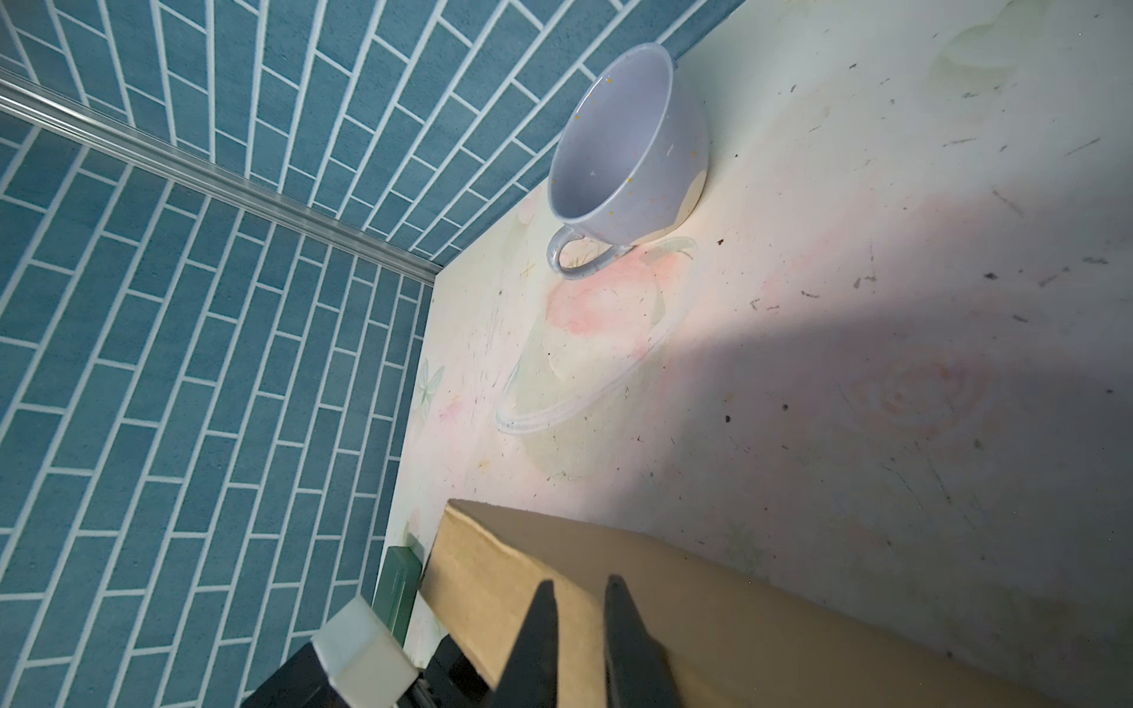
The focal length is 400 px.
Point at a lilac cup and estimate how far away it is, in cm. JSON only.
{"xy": [618, 134], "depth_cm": 32.4}
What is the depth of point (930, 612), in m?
0.16
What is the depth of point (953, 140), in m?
0.19
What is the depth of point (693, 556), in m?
0.23
